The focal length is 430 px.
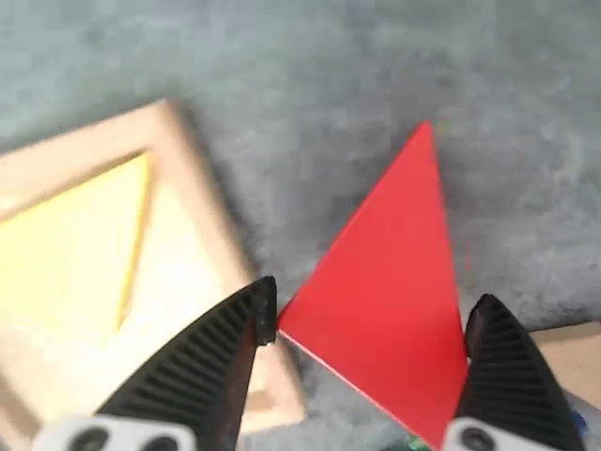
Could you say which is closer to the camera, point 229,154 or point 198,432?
point 198,432

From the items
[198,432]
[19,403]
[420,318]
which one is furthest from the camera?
[19,403]

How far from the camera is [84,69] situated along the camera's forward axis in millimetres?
119

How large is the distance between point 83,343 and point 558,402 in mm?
147

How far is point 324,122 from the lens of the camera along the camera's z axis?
12.1 centimetres

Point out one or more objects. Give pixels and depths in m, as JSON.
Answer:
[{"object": "red triangle", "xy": [399, 283], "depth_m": 0.110}, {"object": "tray", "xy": [202, 211], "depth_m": 0.126}]

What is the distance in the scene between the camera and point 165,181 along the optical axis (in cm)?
13.1

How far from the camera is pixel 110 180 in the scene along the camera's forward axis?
0.408ft

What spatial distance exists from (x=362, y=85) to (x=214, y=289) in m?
0.082

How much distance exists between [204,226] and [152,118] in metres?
0.034

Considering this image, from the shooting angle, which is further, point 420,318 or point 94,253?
point 94,253

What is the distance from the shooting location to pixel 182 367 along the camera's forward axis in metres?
0.089

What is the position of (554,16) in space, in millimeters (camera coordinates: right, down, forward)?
(65, -51, 106)

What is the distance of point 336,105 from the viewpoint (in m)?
0.119

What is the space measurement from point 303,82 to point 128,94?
0.050m

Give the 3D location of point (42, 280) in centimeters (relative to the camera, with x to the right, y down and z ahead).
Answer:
(-8.2, 1.9, 14.0)

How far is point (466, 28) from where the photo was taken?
0.358ft

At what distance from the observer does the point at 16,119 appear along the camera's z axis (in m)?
0.126
